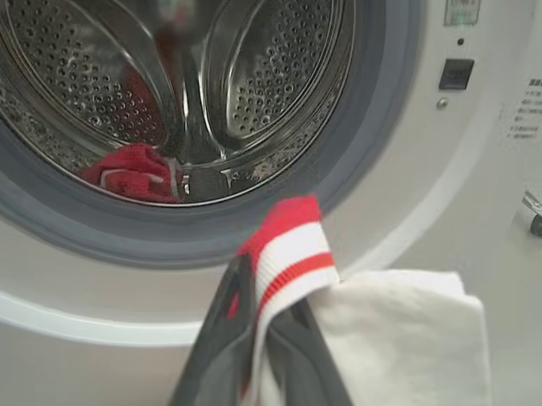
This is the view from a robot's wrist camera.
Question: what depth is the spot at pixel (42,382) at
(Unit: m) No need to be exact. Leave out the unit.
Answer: 0.34

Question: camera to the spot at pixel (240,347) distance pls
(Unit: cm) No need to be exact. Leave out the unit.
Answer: 7

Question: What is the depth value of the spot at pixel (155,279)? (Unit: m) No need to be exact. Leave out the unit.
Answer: 0.33

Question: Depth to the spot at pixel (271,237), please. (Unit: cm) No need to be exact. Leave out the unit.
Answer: 9

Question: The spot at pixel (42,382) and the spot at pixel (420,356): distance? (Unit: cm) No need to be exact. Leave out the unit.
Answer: 37

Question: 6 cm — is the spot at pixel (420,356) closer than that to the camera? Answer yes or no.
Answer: No.

